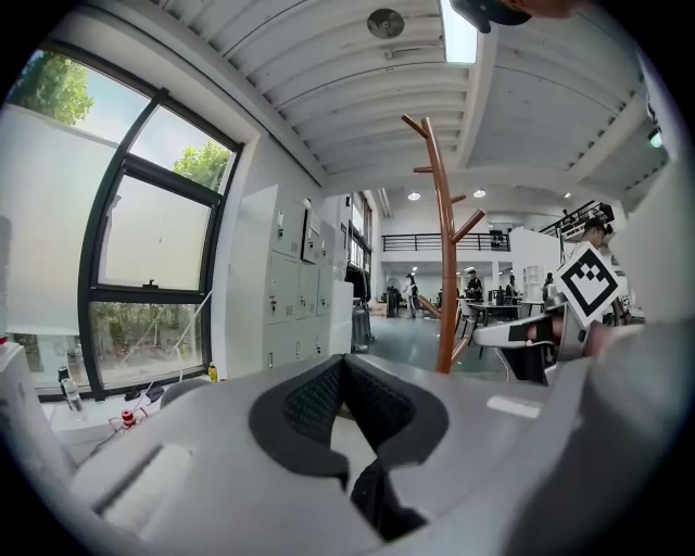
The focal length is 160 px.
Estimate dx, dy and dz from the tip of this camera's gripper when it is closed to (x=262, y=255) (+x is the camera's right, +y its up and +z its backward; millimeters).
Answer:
(-489, 172, -800)

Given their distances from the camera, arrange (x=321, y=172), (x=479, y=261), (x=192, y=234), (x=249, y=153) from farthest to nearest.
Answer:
(x=479, y=261), (x=321, y=172), (x=249, y=153), (x=192, y=234)

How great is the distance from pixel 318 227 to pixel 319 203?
1.117 m

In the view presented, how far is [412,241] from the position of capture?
530.7 centimetres

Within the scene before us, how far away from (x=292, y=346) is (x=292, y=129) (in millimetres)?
2174

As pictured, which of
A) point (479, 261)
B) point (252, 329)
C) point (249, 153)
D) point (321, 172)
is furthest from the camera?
point (479, 261)

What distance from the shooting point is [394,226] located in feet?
18.482

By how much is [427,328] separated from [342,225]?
325.5 centimetres

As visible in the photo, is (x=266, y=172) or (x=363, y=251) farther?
(x=363, y=251)

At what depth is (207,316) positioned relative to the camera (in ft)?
3.575

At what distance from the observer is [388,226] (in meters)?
5.732

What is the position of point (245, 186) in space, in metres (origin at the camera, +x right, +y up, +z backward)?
(-0.792, 0.730, -1.122)

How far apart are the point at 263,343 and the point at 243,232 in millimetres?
742

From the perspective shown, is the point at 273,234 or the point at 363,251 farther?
the point at 363,251

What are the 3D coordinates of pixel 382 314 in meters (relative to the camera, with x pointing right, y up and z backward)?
(1.288, -1.270, -5.188)

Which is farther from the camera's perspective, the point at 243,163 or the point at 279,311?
the point at 243,163

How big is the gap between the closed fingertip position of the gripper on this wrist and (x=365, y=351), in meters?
2.518

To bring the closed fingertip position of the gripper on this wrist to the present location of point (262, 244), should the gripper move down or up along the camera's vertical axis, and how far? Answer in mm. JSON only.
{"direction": "up", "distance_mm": 239}

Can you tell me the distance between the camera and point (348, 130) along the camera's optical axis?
1473 millimetres

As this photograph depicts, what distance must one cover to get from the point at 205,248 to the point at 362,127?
76.42 inches

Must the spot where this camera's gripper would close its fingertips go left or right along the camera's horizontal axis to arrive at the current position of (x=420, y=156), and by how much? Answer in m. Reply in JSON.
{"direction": "right", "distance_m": 0.989}

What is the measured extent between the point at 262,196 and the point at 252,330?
0.879 meters

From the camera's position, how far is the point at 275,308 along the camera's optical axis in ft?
3.128

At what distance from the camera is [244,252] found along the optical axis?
3.215ft

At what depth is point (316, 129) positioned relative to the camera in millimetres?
1452

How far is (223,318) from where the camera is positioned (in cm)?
102.1

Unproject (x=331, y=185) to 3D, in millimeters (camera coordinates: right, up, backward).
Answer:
(-173, 1352, -2256)
